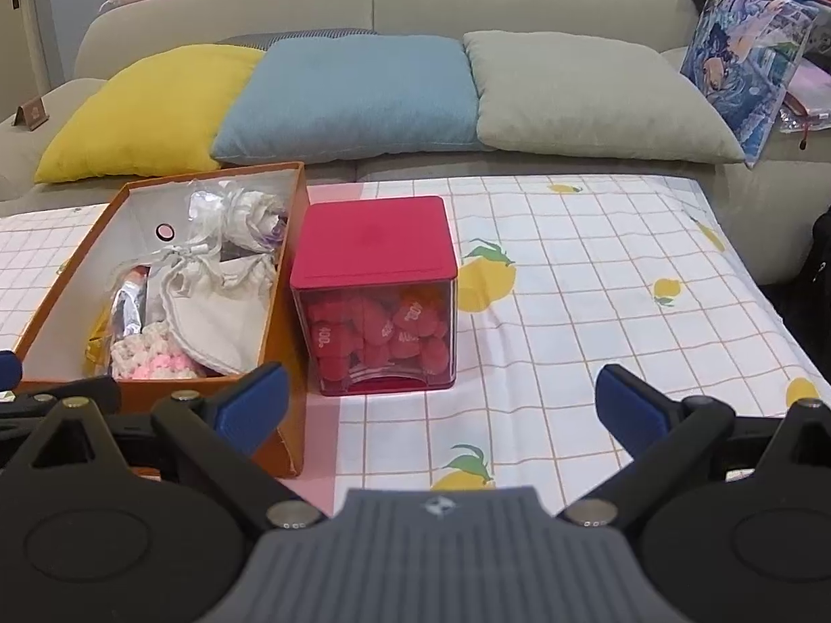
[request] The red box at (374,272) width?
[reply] 11.6cm
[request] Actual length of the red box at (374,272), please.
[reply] 16.2cm
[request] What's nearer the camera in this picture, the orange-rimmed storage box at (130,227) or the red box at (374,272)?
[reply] the red box
